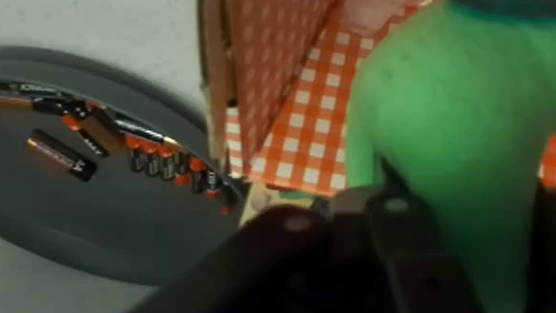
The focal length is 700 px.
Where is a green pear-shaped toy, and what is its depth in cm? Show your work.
Location: (493, 65)
Opposite edges: (351, 94), (538, 164)
Size in pixels = √((538 − 351)² + (164 − 94)²) = 200 px
True size ≈ 4.2 cm
Depth = focal length × true size / size in pixels = 700 × 4.2 / 200 = 14.7 cm
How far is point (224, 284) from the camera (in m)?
0.11
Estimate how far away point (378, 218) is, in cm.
12.5
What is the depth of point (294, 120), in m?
0.27
